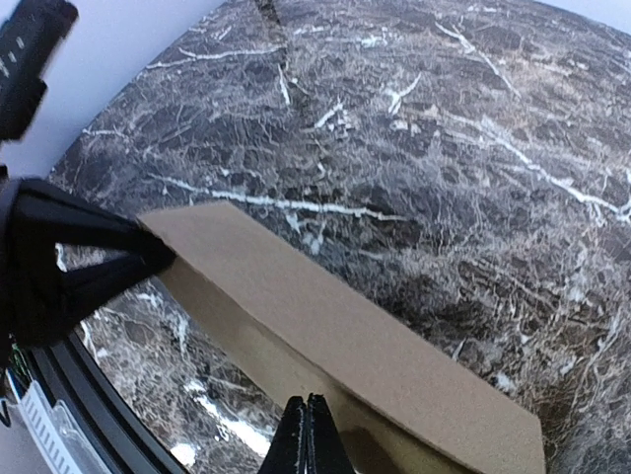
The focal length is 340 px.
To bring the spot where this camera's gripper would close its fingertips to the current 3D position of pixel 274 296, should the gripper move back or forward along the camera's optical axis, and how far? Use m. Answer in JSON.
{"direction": "forward", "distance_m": 0.029}

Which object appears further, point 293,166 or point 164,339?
point 293,166

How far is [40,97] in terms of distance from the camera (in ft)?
0.309

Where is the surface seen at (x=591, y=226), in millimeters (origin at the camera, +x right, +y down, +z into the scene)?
(217, -9, 194)

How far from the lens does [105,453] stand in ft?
0.677

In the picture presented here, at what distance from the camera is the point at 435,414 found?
84mm

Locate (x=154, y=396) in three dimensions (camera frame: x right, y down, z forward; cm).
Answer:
(-11.8, 12.3, 22.5)

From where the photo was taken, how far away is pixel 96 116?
0.485 m

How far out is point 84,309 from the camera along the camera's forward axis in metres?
0.130

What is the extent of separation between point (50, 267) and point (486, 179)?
284 mm

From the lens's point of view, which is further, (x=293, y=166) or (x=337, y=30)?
(x=337, y=30)

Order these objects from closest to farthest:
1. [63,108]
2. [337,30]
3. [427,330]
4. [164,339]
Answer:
[427,330]
[164,339]
[337,30]
[63,108]

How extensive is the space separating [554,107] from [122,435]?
1.593ft

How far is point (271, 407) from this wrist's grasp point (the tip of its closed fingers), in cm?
12.6

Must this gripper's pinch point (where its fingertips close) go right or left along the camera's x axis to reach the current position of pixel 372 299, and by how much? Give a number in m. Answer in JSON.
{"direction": "right", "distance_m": 0.043}

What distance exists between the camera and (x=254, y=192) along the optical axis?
0.292 meters

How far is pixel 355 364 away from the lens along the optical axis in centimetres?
10.0

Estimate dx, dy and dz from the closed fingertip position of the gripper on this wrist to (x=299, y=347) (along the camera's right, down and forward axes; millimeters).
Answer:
(-3, -17, 12)

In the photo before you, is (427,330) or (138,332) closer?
(427,330)

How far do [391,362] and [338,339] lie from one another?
0.064 feet

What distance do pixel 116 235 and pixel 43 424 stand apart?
0.908 feet

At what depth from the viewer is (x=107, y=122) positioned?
45.2cm

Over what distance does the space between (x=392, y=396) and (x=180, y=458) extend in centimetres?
19.4

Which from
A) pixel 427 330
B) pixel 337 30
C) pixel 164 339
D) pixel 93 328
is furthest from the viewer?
pixel 337 30

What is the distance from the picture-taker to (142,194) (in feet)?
1.105

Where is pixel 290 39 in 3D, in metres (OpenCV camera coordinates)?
(-0.022, -0.274, 0.413)
